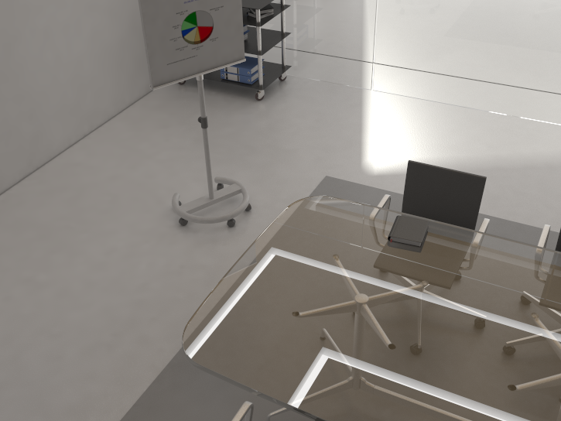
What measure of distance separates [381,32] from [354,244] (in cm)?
323

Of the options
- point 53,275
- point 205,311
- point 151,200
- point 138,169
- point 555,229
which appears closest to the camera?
point 205,311

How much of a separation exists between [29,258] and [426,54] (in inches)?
143

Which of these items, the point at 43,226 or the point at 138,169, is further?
the point at 138,169

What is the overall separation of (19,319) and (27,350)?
28 cm

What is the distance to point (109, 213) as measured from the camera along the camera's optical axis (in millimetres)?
4842

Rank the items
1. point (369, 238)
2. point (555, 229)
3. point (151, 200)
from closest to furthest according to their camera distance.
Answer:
point (369, 238) < point (555, 229) < point (151, 200)

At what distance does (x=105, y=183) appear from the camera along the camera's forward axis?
517cm

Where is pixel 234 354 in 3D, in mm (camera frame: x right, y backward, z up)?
(-187, -2744, -581)

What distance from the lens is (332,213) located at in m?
3.53

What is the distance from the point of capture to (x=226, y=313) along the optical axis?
294 cm

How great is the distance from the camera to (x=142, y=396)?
11.4ft

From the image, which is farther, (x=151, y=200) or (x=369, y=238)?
(x=151, y=200)

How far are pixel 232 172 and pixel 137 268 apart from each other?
48.9 inches

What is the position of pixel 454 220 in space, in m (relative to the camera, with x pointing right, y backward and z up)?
(0.95, -3.80, -0.06)

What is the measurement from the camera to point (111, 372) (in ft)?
11.9

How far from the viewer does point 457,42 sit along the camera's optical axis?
5750 millimetres

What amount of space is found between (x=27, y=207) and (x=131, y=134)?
1211mm

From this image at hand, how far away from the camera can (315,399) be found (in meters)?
2.55

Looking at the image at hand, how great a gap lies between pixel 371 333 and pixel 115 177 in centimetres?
300

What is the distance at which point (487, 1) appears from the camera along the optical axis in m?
5.47

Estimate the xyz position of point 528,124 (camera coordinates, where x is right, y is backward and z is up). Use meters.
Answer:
(2.03, -5.74, 0.70)

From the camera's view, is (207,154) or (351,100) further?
(351,100)
